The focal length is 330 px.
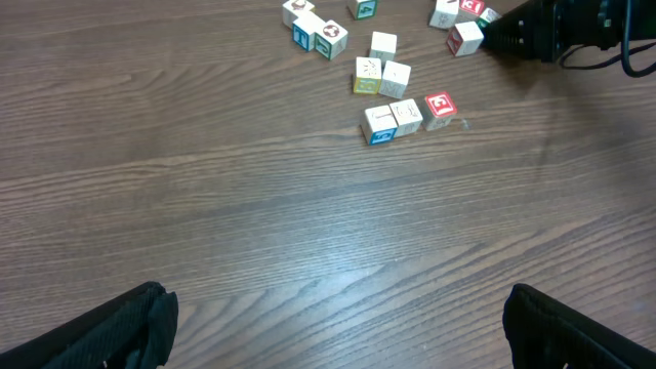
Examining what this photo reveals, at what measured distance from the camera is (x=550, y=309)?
7.7 centimetres

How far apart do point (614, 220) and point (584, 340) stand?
414 mm

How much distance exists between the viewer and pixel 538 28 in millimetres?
378

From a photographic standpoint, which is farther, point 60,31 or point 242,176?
point 60,31

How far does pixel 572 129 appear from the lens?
0.422 m

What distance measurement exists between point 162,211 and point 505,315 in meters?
0.329

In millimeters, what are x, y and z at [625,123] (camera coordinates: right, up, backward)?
(389, 81, -432)

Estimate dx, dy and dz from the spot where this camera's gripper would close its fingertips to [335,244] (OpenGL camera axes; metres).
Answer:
(0.008, -0.027, -0.245)

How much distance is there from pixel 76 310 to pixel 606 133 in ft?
2.046

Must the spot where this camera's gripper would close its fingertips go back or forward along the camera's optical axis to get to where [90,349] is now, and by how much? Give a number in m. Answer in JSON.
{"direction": "back", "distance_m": 0.029}

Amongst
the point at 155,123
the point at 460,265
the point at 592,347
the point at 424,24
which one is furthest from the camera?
the point at 424,24

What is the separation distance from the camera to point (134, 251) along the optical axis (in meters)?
0.321

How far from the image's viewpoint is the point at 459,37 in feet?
1.424

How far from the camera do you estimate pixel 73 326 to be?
67 millimetres

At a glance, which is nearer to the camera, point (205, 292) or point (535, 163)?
point (205, 292)

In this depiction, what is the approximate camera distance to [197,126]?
0.379 metres

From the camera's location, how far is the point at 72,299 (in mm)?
300

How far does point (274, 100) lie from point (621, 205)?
427 millimetres

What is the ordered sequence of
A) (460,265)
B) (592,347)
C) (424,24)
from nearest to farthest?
(592,347), (460,265), (424,24)

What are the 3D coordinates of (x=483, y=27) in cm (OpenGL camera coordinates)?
(20.8, 21.3, -44.4)

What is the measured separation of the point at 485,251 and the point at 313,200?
190 millimetres

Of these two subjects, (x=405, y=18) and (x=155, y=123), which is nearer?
(x=155, y=123)

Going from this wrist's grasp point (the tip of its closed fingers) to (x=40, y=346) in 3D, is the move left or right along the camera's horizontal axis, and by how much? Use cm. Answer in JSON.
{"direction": "left", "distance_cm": 5.1}

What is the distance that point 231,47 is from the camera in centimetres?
42.9

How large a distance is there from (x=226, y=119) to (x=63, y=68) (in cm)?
21.0

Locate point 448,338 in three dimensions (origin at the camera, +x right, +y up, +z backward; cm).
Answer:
(11.4, -14.6, -31.5)

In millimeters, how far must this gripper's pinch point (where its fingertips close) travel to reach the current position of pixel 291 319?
236
